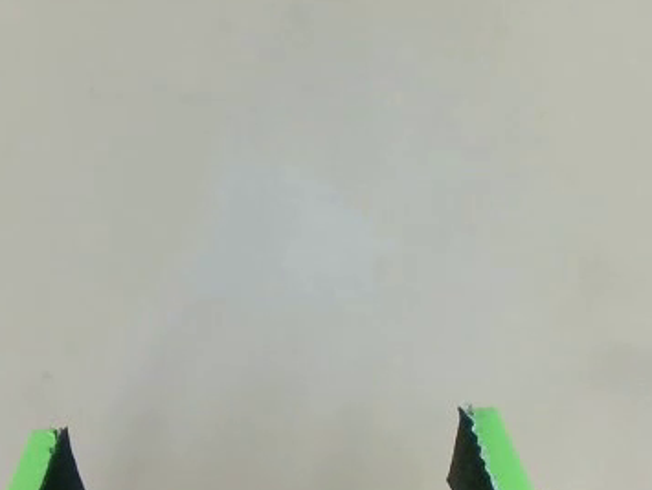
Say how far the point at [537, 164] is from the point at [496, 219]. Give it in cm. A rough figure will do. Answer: 4 cm
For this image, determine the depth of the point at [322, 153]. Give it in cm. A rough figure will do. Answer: 34 cm
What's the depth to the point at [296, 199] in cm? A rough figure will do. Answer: 34 cm
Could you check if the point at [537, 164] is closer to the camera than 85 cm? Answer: yes
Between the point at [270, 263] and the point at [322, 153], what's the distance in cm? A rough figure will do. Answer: 6 cm
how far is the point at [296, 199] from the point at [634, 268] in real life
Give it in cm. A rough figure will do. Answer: 19 cm
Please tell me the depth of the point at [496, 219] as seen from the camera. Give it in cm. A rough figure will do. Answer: 34 cm
